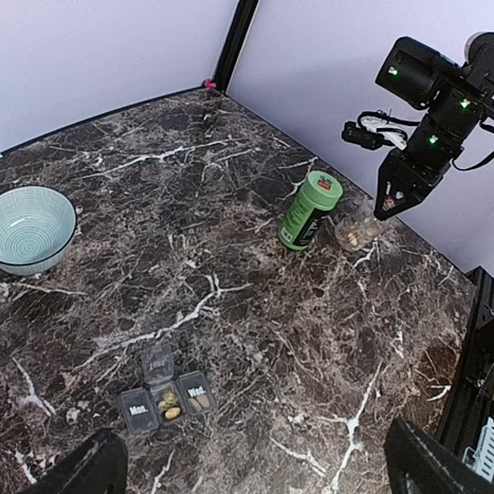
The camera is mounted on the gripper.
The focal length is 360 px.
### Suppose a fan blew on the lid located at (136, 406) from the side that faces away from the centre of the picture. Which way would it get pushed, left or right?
Right

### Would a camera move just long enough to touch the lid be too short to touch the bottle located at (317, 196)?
Yes

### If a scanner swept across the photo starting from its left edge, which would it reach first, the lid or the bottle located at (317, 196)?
The lid

